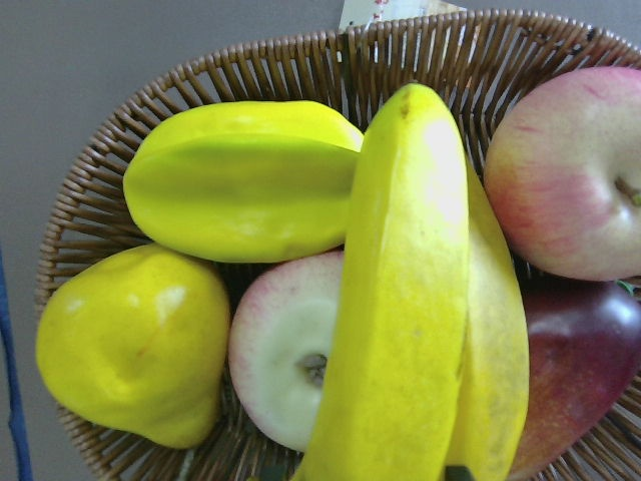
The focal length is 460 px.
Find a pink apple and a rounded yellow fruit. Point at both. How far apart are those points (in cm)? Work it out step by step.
Pink apple: pixel (564, 159), depth ~ 16.1 cm
Rounded yellow fruit: pixel (134, 330), depth ~ 15.8 cm
Difference across the image ~ 15.9 cm
Depth difference = 16.1 - 15.8 = 0.3 cm
Distance = sqrt(difference across the image**2 + depth difference**2) = sqrt(15.9**2 + 0.3**2) = 15.9 cm
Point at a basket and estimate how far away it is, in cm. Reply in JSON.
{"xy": [484, 57], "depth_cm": 20.8}
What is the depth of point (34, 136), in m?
0.241
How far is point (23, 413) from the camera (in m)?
0.243
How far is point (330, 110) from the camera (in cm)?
19.6
